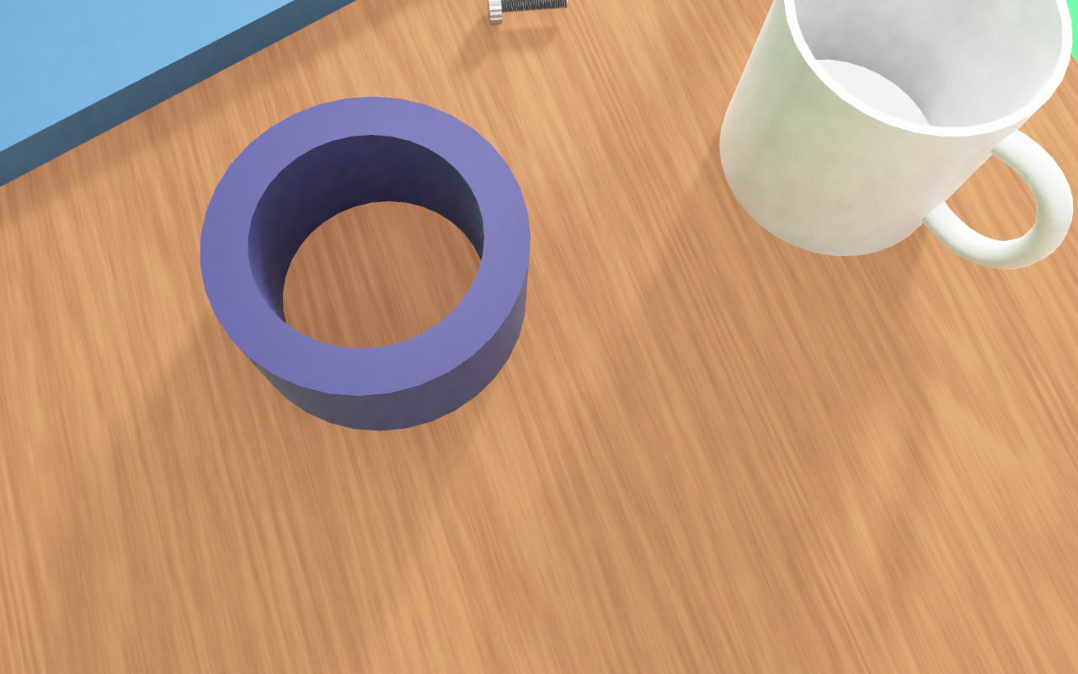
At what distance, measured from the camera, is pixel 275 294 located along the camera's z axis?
0.317m

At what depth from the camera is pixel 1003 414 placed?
0.326 m

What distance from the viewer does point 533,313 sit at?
33.1 centimetres

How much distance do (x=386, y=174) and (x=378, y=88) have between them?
0.056 metres

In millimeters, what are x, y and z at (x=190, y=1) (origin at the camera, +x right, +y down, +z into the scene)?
(-138, -133, 350)

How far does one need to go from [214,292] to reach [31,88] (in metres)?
0.133

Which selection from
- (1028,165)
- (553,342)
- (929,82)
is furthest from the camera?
(929,82)

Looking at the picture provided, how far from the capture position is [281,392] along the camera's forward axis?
306 millimetres

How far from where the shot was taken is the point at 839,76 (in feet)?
1.200

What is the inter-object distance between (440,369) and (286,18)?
7.01 inches

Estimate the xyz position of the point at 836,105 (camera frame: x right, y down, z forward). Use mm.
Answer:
(91, -70, 268)

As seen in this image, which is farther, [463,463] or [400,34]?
[400,34]

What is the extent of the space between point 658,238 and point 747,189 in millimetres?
39

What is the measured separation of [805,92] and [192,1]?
0.239 m

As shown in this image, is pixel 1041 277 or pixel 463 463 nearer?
pixel 463 463

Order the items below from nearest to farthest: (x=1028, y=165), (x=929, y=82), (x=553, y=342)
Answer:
(x=1028, y=165)
(x=553, y=342)
(x=929, y=82)

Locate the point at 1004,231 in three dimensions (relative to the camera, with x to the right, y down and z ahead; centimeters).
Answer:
(18.5, -4.2, 35.0)

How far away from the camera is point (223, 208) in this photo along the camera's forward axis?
28.7 cm

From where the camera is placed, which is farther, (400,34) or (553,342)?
(400,34)

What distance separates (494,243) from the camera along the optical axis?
287 millimetres

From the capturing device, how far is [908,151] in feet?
0.890

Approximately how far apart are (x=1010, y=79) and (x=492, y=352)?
202 mm

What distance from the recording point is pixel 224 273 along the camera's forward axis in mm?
280
